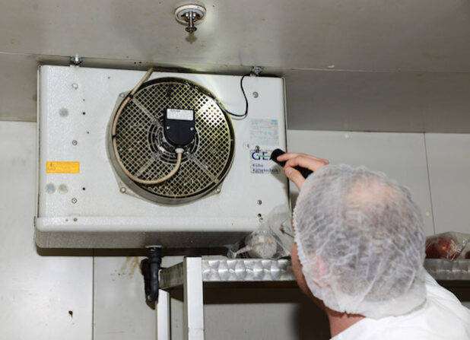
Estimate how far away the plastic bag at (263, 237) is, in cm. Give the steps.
Endpoints: (227, 247), (291, 247)
Real size ~ 15.0 cm
Size in pixels = 291 - 227 = 64 px
Focal length ~ 580 px
Depth = focal length * real size / size in pixels = 580 * 15.0 / 64 = 135.9 cm
